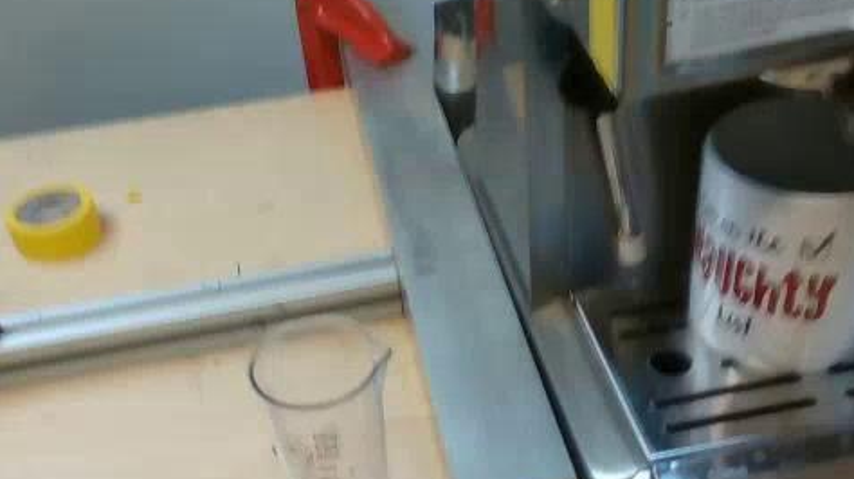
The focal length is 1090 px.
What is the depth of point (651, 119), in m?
0.478
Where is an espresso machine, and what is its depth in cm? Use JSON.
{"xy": [627, 27], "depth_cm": 33.0}
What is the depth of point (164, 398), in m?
0.594
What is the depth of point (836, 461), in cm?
45.4
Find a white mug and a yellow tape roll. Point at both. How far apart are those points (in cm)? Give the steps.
White mug: pixel (800, 225), depth: about 42.9 cm
Yellow tape roll: pixel (54, 222), depth: about 69.7 cm
Gap in the image plane: about 38.1 cm
Depth gap = 69.7 - 42.9 = 26.8 cm
Straight-line distance = sqrt(gap in the image plane^2 + depth gap^2) = sqrt(38.1^2 + 26.8^2) = 46.6 cm
